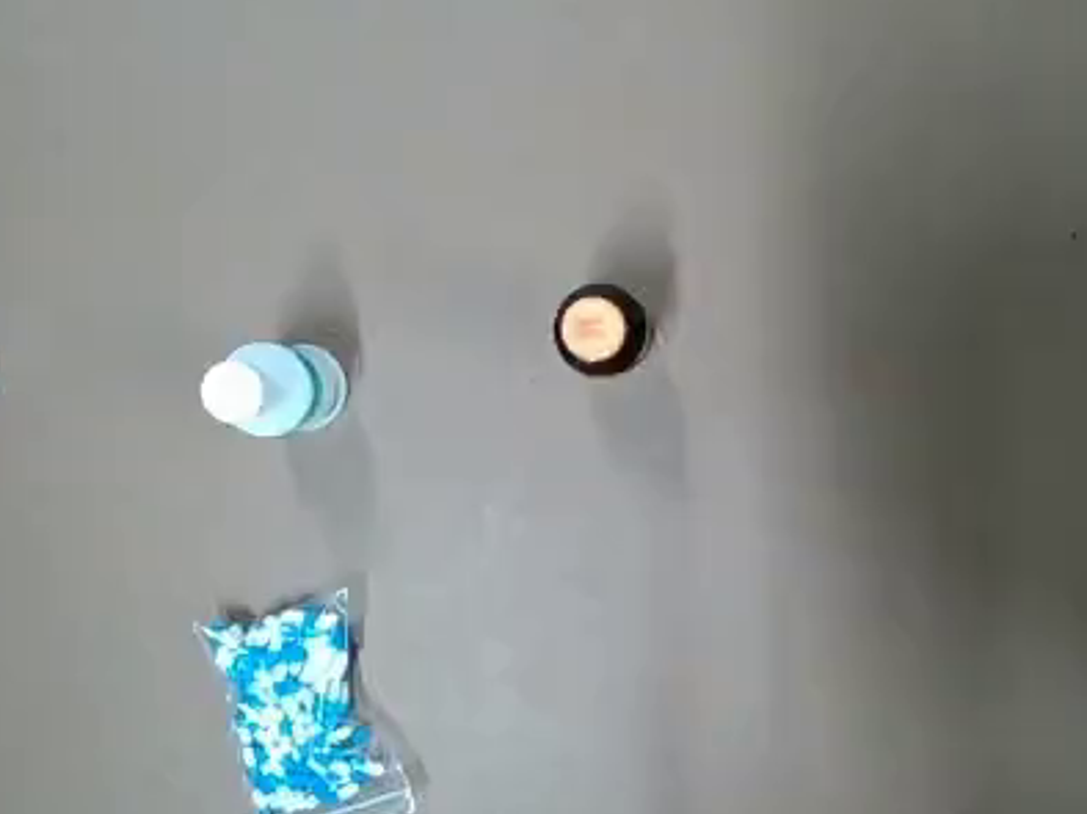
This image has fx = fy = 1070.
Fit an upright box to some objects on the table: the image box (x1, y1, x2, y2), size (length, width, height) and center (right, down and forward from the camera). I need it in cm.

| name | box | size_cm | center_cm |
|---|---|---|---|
| small white bottle | [201, 342, 348, 439] | [4.1, 3.9, 9.6] | [-12.7, -0.9, 56.1] |

